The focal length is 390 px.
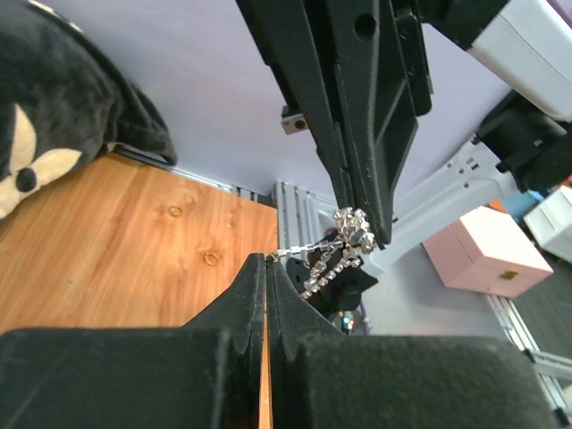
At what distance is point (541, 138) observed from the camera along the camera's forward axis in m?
0.395

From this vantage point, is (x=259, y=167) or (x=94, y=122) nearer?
(x=94, y=122)

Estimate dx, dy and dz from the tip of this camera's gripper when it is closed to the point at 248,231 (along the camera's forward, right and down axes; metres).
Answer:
(0.512, -0.058, 0.008)

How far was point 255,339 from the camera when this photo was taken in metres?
0.074

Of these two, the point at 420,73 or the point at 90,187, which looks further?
the point at 90,187

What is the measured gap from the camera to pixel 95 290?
1.511ft

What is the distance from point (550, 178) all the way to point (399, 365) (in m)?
0.465

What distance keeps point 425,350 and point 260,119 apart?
70.3 centimetres

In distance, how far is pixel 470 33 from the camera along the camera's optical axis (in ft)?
0.876

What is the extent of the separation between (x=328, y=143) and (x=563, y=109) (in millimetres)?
321

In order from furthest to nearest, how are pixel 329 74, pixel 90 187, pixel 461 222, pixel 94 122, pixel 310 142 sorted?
pixel 461 222, pixel 310 142, pixel 90 187, pixel 94 122, pixel 329 74

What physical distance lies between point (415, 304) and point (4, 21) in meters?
0.742

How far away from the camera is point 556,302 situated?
9.400 ft

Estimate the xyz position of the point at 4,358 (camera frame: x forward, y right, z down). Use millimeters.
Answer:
(31, -23, 12)

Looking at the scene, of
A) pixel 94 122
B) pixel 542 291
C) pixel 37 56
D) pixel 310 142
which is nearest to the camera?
pixel 37 56

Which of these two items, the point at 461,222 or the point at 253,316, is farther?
the point at 461,222

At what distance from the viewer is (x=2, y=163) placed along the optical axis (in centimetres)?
39.5

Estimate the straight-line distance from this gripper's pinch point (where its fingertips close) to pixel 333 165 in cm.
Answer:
4.7

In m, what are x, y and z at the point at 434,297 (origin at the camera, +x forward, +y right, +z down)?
(0.774, 0.294, 0.164)

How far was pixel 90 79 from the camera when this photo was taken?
1.651 ft

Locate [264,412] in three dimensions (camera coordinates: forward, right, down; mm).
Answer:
(78, -5, 40)

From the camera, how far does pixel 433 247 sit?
85.5 centimetres

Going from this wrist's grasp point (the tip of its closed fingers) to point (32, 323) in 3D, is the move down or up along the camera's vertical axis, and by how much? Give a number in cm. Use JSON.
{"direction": "down", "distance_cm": 9.8}

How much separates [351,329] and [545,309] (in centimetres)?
274.9

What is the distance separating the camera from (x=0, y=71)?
38.3 cm

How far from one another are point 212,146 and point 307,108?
0.612 metres

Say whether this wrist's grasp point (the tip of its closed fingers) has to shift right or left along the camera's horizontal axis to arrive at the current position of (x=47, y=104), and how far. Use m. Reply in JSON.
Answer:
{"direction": "left", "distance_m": 0.274}
